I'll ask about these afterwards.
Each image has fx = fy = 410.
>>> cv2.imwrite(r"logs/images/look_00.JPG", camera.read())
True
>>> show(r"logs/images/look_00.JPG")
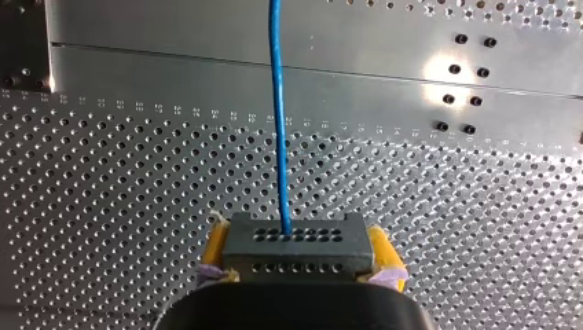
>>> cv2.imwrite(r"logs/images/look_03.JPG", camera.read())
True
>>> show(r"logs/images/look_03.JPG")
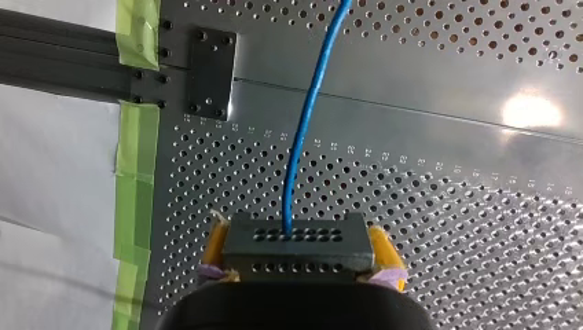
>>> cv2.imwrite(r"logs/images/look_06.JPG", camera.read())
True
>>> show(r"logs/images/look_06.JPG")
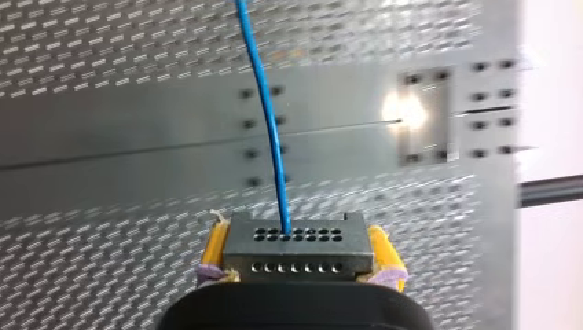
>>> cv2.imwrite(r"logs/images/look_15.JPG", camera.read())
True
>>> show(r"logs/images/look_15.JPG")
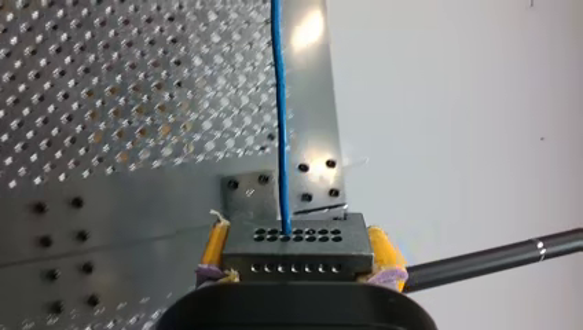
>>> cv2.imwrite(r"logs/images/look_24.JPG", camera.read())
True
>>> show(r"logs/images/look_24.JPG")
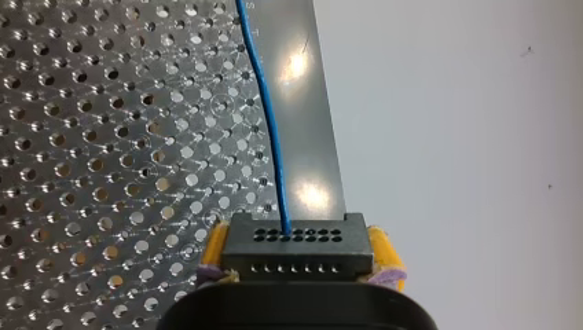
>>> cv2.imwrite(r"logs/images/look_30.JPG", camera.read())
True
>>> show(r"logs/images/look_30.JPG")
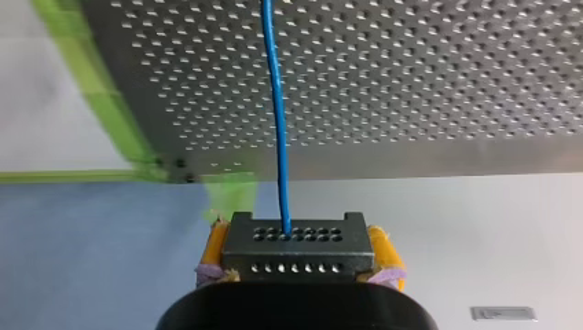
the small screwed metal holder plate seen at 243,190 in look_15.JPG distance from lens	40.3 cm
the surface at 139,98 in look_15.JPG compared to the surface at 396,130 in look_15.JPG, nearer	the surface at 139,98 in look_15.JPG
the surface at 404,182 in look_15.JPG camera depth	46.9 cm
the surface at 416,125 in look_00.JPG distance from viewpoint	45.1 cm
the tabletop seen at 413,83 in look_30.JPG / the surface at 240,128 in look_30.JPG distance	19.1 cm
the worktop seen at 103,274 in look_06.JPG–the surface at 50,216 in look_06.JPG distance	8.0 cm
